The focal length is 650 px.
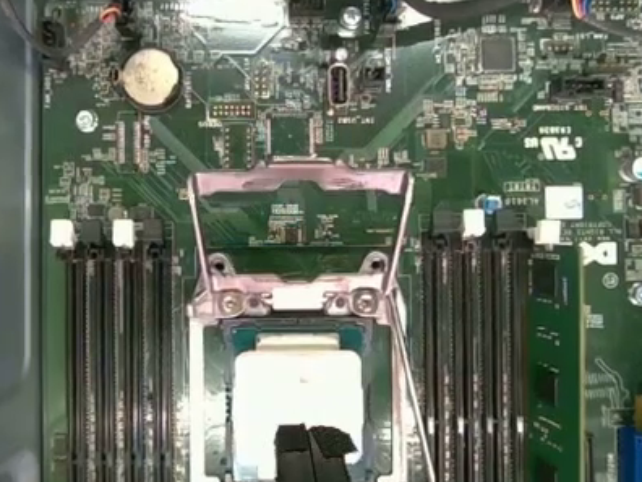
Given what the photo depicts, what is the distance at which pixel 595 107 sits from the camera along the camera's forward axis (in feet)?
0.766

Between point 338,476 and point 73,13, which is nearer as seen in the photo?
point 338,476

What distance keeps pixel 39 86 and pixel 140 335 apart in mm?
96

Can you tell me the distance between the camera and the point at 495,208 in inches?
8.48

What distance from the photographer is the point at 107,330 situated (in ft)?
0.730

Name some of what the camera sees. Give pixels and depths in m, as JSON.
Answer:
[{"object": "round coin battery", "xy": [148, 77], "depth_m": 0.217}, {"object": "flat silvery-beige cpu", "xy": [299, 387], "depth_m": 0.220}, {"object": "wide green motherboard", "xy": [534, 88], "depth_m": 0.232}]

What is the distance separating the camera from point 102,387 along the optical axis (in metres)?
0.223

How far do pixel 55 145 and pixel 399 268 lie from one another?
13.0 centimetres

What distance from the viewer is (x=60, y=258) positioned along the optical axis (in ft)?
0.705

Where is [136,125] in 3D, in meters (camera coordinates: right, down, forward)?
(-0.065, -0.041, 0.223)

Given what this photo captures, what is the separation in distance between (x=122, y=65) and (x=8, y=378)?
0.113m

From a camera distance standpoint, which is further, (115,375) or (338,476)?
(115,375)

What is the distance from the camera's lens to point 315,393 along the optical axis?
0.221 m

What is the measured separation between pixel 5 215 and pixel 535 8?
0.196 meters

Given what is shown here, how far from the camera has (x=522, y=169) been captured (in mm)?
232

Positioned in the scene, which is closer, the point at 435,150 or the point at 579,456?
the point at 579,456

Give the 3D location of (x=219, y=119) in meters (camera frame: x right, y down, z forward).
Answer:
(-0.036, -0.043, 0.225)

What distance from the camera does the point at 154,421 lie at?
22.4 cm
